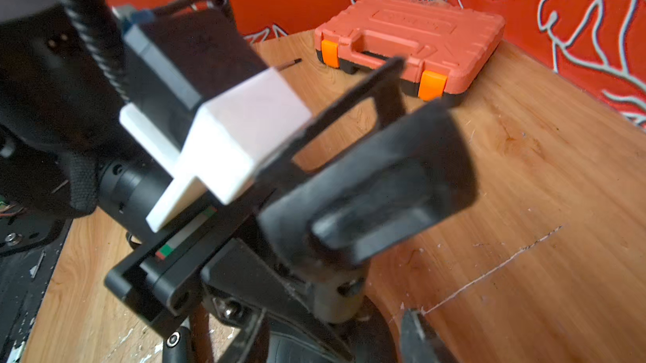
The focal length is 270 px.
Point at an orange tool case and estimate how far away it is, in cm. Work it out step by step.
Pixel: (445, 39)
Edges: (315, 32), (485, 61)
Size in pixels = √((485 - 315)² + (61 - 32)²) = 172 px
True size ≈ 27.7 cm
Distance = focal length · true size / size in pixels = 270 · 27.7 / 172 = 43.5 cm
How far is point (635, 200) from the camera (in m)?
0.280
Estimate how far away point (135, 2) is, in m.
0.510
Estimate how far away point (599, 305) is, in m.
0.224
